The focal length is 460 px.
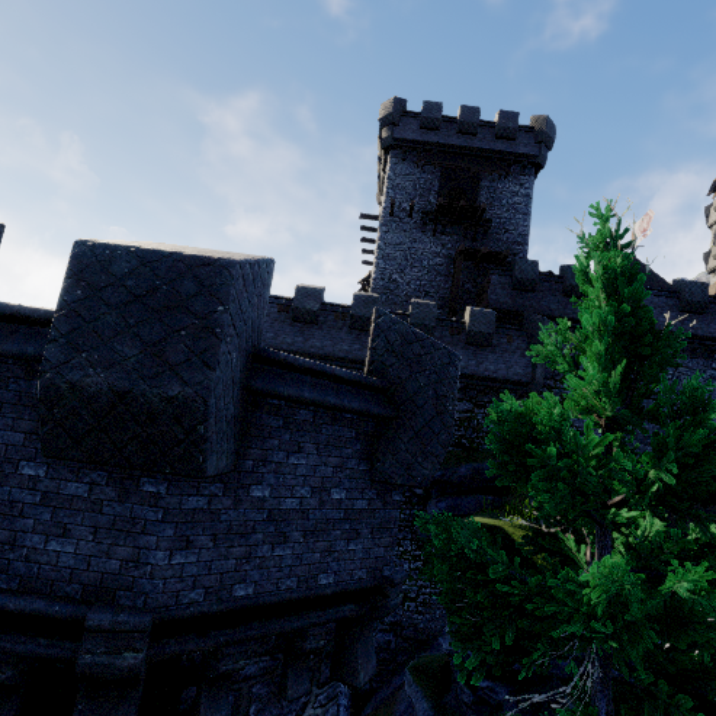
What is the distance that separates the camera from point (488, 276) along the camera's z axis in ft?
91.4

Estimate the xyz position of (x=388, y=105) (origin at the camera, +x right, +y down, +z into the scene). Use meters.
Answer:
(2.08, -16.88, 31.43)

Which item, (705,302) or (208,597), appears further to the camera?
(705,302)

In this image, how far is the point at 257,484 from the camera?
480 centimetres

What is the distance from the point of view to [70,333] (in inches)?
149

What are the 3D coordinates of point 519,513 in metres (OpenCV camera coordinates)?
(5.47, 5.26, 15.41)

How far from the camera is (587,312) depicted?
570 cm

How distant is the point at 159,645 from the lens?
4.20 meters

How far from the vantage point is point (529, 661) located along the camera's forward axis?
5.45 metres

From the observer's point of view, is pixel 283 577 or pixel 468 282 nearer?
pixel 283 577

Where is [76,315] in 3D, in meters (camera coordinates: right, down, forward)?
(-2.24, -0.33, 3.81)

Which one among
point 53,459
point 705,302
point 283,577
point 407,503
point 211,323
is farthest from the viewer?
point 705,302

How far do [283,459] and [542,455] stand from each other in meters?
2.77

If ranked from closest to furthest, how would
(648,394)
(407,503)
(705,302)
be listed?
(648,394) < (407,503) < (705,302)

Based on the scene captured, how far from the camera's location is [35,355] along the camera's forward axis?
4.29 m

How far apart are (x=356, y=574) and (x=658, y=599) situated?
326 centimetres

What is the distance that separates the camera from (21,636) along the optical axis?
13.3 feet

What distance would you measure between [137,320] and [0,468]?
202cm

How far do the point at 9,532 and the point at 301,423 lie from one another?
2.77 m

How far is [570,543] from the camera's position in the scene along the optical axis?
647 centimetres

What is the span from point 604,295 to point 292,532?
15.9 feet

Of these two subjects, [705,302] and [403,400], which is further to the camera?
[705,302]

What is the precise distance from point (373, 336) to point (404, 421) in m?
1.20
